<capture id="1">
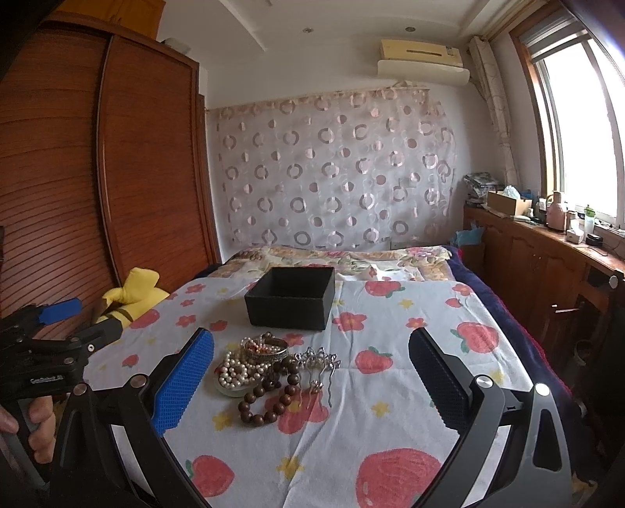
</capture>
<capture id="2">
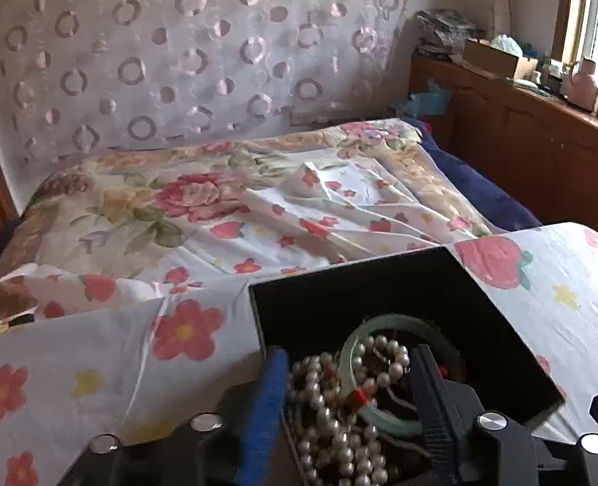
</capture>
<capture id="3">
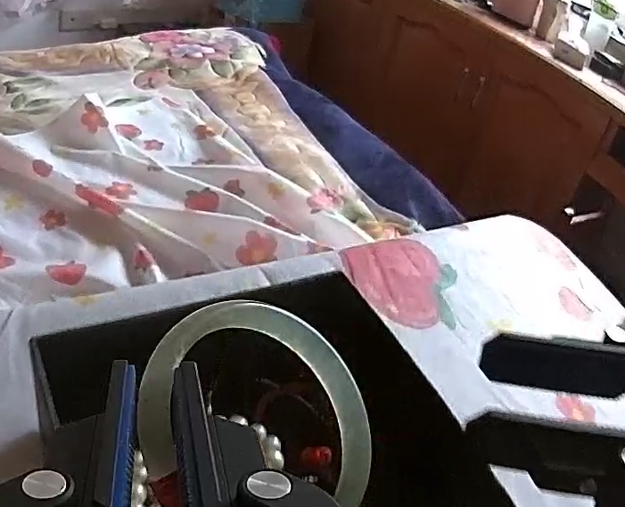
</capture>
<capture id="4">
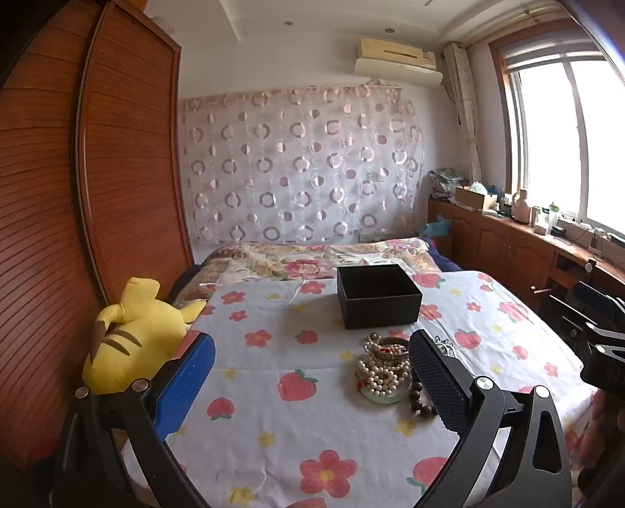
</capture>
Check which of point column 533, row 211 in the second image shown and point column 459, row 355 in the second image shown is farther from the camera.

point column 533, row 211 in the second image shown

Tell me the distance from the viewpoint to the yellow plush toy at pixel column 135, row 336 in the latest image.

48.7 cm

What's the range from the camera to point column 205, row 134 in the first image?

206.3 cm

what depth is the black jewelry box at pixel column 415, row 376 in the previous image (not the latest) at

19.8 cm

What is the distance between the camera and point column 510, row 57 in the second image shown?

125.1 cm

